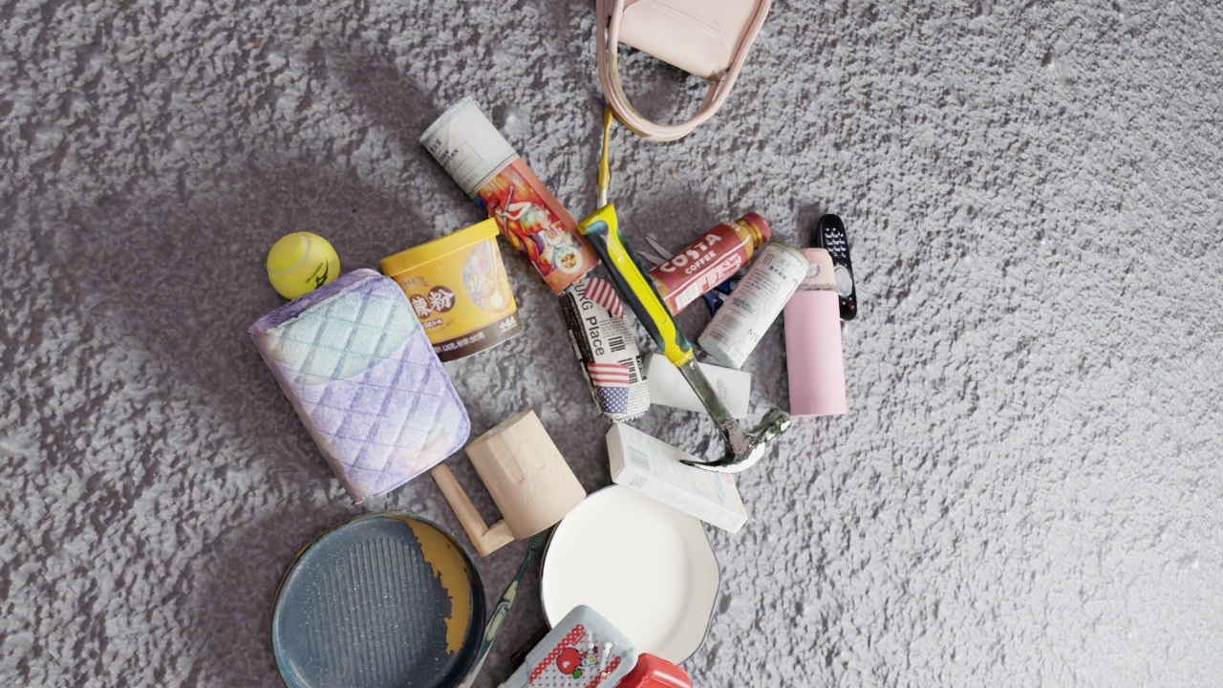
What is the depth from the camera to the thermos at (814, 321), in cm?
104.6
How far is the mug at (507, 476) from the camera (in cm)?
87.9
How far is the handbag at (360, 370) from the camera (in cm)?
81.2
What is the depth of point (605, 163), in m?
0.981
